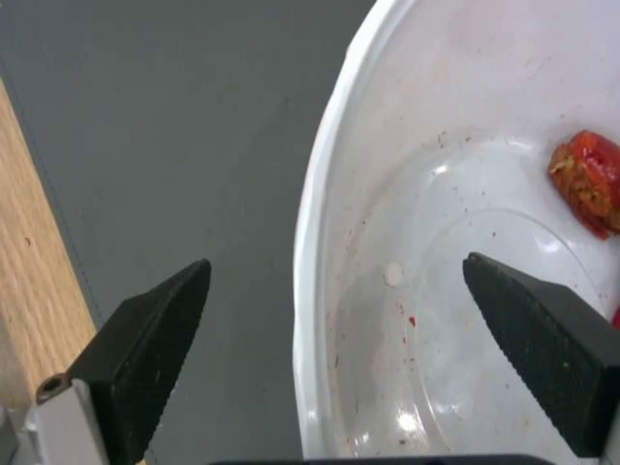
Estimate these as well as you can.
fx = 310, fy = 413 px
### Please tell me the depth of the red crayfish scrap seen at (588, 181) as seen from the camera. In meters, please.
0.168

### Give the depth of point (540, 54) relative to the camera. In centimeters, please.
15.1

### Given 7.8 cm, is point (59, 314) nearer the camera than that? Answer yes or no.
No.

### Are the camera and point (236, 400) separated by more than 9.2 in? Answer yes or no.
No.

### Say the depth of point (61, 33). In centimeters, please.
17.5

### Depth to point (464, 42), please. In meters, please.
0.133

